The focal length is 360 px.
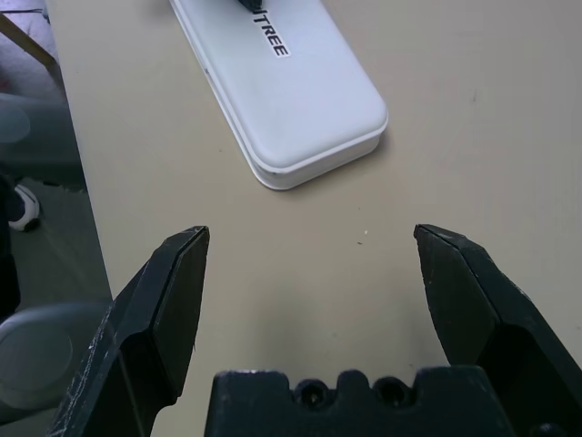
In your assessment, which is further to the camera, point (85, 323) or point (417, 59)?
point (85, 323)

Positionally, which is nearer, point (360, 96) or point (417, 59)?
point (360, 96)

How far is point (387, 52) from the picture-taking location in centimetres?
24.9

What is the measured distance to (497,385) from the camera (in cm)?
8.3

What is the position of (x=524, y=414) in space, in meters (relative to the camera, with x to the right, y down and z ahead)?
(0.050, 0.041, 0.075)

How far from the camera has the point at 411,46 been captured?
25.1 cm

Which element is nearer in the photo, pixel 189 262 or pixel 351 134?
pixel 189 262

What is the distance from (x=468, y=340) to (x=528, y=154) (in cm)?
19.2

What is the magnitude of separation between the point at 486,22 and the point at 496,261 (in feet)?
0.58

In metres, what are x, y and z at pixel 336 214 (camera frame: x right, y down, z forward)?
(0.030, -0.002, 0.217)

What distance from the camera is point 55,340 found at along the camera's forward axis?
1.056 ft

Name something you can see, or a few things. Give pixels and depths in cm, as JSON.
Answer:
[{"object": "case", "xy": [314, 113], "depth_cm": 21.1}]

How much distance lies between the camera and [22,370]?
29.9cm

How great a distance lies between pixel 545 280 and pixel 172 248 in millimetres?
211

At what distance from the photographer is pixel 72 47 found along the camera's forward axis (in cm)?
24.7

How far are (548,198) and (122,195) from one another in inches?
10.32

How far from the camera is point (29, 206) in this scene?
0.95 metres

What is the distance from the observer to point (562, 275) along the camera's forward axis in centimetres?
20.6
